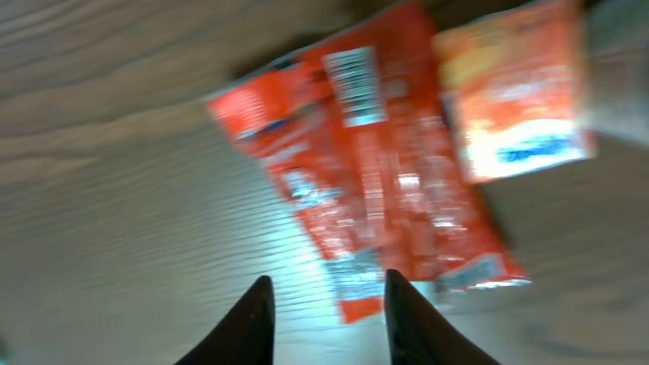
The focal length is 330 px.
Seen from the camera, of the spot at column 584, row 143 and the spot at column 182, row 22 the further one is the spot at column 182, row 22.
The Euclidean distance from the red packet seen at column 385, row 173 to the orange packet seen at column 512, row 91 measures 6.6 centimeters.
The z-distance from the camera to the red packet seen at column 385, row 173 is 16.3 centimeters.
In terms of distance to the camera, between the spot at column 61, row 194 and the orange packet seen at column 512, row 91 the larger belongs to the spot at column 61, row 194.
